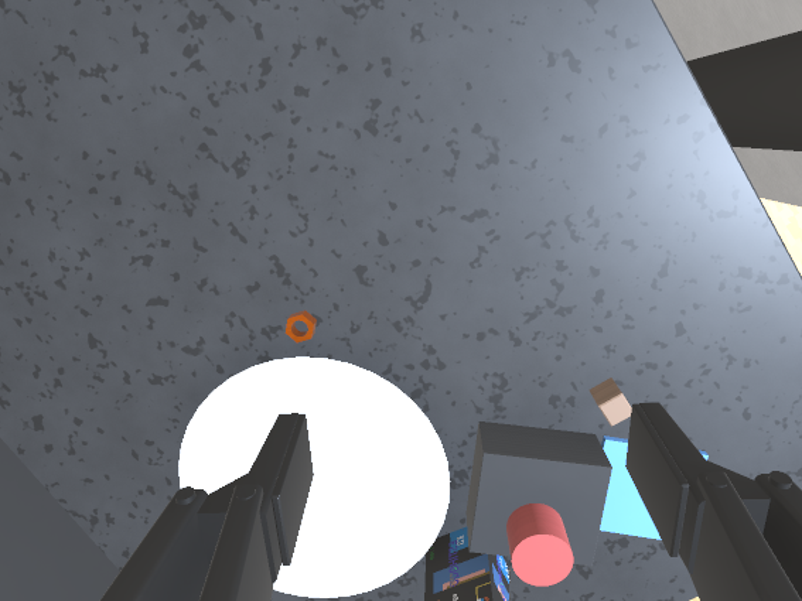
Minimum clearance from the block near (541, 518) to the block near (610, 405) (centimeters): 2 centimeters
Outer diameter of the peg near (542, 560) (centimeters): 4 centimeters
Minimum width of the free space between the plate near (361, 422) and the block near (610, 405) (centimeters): 11 centimeters
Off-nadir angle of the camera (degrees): 18°
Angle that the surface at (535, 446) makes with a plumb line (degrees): 0°
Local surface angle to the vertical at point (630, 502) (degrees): 90°
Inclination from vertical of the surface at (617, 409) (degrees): 90°
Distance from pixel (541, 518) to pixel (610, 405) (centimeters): 9 centimeters
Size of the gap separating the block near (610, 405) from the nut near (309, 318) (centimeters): 21 centimeters
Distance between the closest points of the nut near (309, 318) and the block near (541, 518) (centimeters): 14 centimeters
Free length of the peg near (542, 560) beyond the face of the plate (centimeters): 3 centimeters
